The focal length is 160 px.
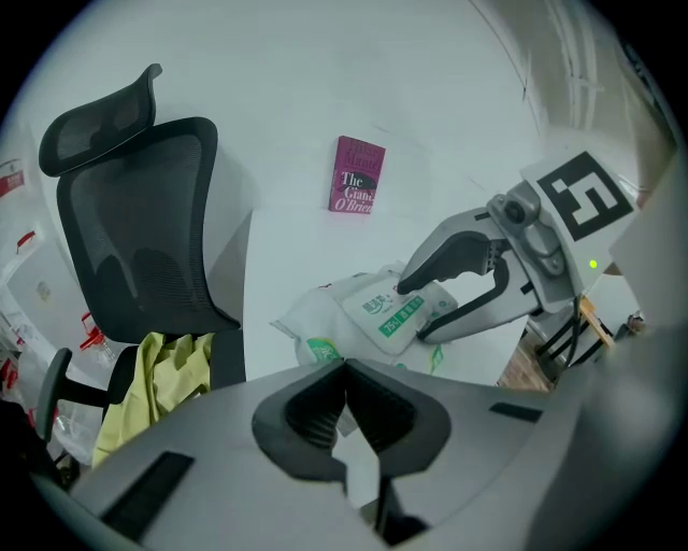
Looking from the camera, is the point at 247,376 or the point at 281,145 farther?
the point at 281,145

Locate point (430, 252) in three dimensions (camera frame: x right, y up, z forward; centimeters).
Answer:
(8.4, 2.4, 14.6)

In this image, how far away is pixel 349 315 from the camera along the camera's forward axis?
5.29 inches

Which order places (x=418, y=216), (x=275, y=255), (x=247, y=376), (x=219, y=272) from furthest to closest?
(x=418, y=216), (x=219, y=272), (x=275, y=255), (x=247, y=376)

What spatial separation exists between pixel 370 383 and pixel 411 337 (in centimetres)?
7.1

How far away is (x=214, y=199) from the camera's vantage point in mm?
383

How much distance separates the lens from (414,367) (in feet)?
0.397

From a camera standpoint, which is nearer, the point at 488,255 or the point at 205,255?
the point at 488,255

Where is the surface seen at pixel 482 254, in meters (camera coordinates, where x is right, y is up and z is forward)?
(0.133, 0.022, 0.128)

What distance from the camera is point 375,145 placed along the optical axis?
0.458m

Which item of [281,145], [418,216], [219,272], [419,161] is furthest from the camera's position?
[418,216]

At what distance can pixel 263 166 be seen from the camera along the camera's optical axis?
0.395m

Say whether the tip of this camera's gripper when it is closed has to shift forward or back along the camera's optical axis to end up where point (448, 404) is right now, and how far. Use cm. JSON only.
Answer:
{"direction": "back", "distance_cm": 6.7}

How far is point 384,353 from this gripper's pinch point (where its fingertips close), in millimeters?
23

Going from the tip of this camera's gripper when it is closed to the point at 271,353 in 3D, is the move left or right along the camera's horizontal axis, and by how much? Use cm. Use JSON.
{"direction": "left", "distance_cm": 7.8}

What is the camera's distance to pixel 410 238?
1.632ft

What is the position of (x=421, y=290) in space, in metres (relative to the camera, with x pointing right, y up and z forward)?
(0.096, -0.016, 0.189)

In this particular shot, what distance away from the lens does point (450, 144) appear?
1.862ft

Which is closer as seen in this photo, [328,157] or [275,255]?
[275,255]

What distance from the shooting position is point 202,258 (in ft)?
1.003

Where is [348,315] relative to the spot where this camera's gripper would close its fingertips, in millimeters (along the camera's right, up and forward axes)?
(-4, 20, 24)

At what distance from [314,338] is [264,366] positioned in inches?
2.43

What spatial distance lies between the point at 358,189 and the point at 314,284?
0.455m

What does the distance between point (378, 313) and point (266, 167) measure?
20.18 inches

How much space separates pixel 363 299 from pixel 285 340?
0.296ft

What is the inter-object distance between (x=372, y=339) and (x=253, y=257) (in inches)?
9.09

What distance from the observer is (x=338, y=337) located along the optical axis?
11.8 cm
